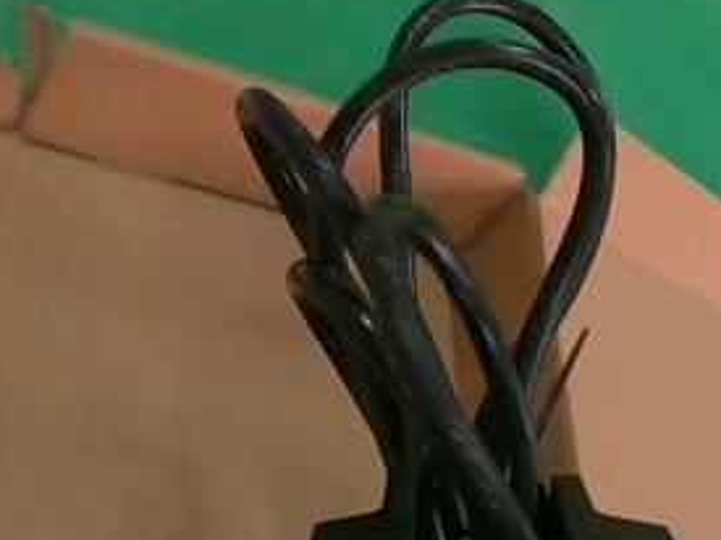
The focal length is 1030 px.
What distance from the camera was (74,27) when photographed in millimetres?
302

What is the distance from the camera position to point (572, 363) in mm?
352

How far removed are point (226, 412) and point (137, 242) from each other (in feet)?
0.205

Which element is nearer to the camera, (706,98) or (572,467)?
(572,467)

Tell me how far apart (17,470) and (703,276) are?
311 mm

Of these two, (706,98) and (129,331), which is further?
(706,98)

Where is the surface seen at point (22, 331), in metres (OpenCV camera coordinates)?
(-0.099, 0.017, 0.312)

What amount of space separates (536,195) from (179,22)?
15.3cm

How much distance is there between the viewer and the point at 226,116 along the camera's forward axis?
337 mm

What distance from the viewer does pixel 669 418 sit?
15.75 inches

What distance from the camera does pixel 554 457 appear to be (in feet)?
1.127

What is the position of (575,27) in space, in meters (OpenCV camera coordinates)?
(0.113, -0.128, 0.526)

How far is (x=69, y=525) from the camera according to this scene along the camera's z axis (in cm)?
29.8

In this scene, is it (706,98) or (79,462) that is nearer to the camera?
(79,462)

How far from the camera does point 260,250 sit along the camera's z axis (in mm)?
367

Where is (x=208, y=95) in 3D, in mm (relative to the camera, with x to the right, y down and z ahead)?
(-49, -56, 328)

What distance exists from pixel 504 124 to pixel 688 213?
92 millimetres

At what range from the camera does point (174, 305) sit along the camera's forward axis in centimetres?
34.1

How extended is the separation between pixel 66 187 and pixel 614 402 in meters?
0.202

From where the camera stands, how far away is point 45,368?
0.311m

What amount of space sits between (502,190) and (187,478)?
15.1cm
